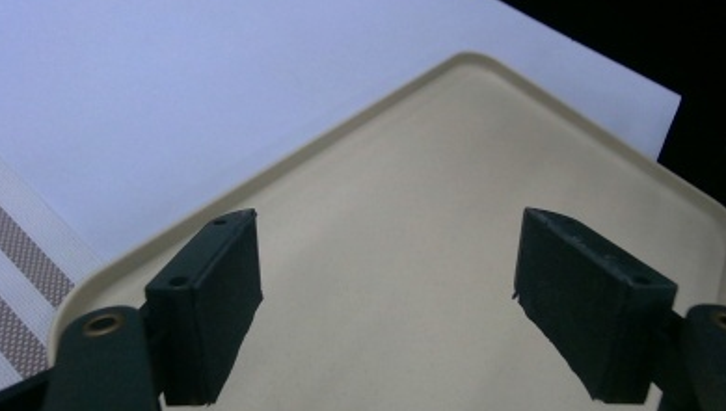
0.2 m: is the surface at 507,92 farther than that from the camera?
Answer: yes
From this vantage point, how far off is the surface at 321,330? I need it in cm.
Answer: 19.8 cm
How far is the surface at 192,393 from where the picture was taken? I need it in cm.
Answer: 7.1 cm
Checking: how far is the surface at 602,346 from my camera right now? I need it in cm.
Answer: 7.4 cm
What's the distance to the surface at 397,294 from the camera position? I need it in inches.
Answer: 8.6 in
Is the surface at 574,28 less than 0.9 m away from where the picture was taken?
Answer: yes
